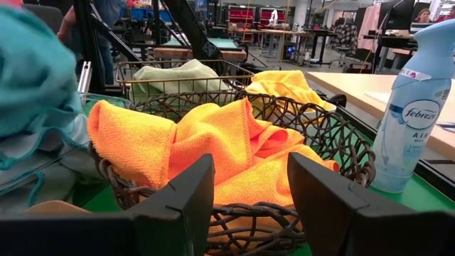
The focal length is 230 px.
[request] In this picture, the glossy plastic spray bottle seen at (416, 107) is left of the gripper or right?
[reply] right
[request] In this picture, the dark woven wicker bowl seen at (323, 146) is left of the gripper or right?
[reply] right
[request] Along the direction of approach, how far does the dark woven wicker bowl seen at (323, 146) lie ahead of the tips in inches? Roughly is fine.
[reply] 8 inches
[request] What distance along the pointing axis separates the jaws from the glossy plastic spray bottle seen at (416, 107) in inches? Roughly is fine.
[reply] 8 inches
